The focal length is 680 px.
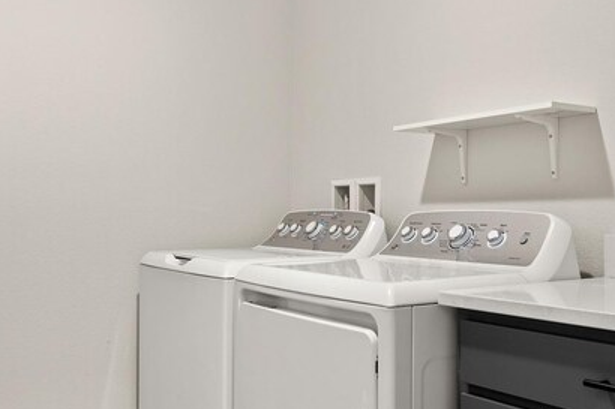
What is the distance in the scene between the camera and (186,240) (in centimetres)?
268

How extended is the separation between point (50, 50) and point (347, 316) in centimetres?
154

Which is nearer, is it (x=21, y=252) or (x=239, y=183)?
(x=21, y=252)

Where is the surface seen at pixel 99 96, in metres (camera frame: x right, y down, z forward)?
(-0.77, -0.40, 2.49)

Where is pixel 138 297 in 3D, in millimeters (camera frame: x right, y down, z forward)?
(-638, 351, 2549)

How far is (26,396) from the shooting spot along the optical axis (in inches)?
92.1

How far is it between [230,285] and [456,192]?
81cm

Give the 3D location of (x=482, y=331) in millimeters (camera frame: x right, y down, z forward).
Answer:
(350, 256, 1373)

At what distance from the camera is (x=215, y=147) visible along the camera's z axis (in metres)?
2.76

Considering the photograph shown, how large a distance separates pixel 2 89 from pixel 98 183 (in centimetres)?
46

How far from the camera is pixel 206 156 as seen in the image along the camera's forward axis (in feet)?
8.97

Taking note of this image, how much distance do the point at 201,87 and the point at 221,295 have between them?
1117 millimetres

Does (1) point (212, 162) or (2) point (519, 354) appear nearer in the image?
(2) point (519, 354)

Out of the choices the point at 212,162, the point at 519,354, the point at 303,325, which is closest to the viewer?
the point at 519,354

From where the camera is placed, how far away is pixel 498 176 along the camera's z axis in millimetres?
2080

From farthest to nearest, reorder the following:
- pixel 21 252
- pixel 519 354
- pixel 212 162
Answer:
pixel 212 162, pixel 21 252, pixel 519 354

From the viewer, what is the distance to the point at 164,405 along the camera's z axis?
224cm

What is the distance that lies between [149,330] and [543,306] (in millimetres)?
1535

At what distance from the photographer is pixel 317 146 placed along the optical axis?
2.82 m

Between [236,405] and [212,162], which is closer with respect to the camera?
[236,405]

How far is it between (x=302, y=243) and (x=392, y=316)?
3.77 feet

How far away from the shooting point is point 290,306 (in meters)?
1.74

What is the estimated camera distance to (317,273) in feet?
5.32
